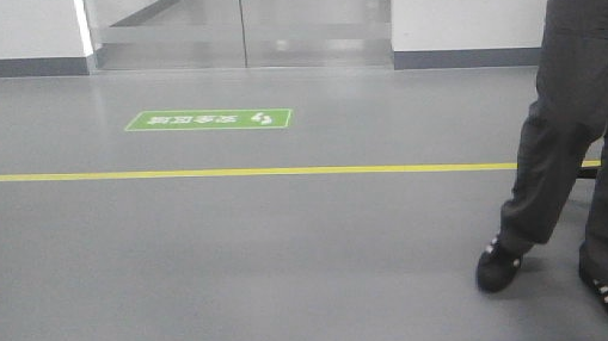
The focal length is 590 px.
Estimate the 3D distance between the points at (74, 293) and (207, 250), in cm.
37.3
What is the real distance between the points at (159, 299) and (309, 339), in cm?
44.4
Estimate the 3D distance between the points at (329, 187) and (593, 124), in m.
1.11
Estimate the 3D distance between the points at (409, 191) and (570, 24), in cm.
105.0
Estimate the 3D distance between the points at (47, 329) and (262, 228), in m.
0.66
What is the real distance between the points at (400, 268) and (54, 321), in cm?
91.1
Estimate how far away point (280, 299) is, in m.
1.55
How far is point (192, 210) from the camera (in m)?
2.06
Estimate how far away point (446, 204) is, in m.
1.97
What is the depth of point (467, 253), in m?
1.75
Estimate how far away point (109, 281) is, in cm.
167.3
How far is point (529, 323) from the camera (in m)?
1.45
